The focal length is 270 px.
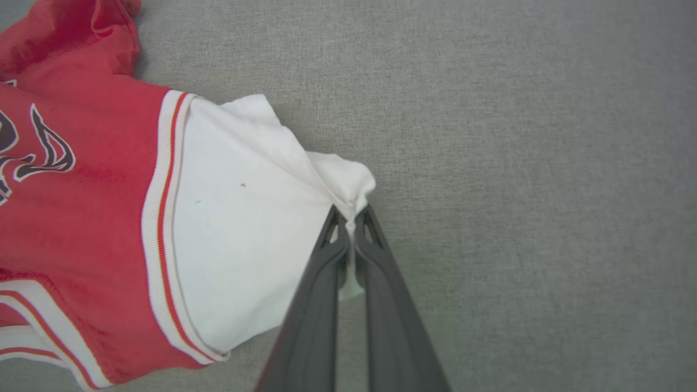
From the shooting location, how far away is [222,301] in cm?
12.8

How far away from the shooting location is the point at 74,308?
142mm

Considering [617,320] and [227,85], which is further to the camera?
[227,85]

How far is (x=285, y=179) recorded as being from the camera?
130mm

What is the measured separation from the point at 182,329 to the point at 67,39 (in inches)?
9.47

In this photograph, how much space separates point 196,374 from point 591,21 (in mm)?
345

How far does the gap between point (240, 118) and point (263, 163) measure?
3.0 cm

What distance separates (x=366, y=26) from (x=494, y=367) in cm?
22.5

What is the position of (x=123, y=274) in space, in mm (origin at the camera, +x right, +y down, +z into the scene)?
(-122, 45, 140)

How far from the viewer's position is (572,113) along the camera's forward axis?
6.17 inches

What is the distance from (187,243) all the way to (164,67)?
0.146 meters

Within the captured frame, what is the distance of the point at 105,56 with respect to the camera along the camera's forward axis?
0.189m

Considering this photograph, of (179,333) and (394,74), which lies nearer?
(179,333)

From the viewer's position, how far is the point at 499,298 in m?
0.137

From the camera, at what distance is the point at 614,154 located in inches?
5.78

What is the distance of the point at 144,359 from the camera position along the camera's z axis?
0.141 metres

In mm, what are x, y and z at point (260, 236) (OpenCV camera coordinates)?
(-42, 21, 129)

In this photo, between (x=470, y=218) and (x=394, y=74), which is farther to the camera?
(x=394, y=74)

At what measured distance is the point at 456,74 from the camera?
0.560ft

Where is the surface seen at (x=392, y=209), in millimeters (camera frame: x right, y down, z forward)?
(26, 10, 152)

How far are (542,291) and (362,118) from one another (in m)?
0.138
